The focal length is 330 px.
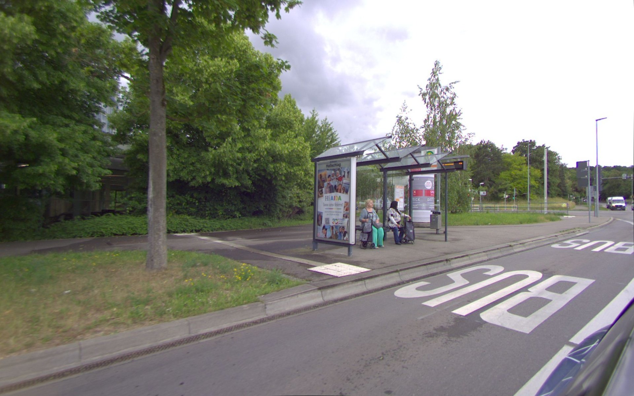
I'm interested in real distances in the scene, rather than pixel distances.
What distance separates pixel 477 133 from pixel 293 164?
61.0 ft

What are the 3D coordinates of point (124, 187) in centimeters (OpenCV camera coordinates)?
(-952, -34, 1656)

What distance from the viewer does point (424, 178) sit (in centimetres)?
1721

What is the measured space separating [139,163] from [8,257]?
8964 millimetres

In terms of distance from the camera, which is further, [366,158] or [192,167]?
[192,167]

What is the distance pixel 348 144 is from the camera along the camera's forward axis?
888 cm

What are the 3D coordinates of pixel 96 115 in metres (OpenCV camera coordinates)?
(-8.89, -3.11, 13.50)

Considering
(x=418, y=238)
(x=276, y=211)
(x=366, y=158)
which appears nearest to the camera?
(x=366, y=158)

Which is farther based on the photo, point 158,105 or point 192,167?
point 192,167

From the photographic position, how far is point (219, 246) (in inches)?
375

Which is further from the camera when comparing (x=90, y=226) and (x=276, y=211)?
(x=276, y=211)

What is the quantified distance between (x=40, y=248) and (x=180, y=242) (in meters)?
3.52

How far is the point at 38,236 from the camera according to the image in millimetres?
11476

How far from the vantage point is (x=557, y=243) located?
11.5 m

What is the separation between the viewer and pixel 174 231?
1394 centimetres

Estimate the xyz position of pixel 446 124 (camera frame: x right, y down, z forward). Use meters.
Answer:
(8.31, -4.17, 20.33)

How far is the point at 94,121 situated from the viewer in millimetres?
13042

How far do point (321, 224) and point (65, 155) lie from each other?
858cm

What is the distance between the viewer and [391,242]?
32.7 feet

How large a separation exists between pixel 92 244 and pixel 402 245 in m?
9.17

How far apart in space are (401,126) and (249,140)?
10.7 metres

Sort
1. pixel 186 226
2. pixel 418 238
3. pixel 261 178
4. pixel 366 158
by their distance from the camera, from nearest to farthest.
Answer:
pixel 366 158 → pixel 418 238 → pixel 186 226 → pixel 261 178

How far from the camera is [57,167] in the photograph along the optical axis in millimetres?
9819
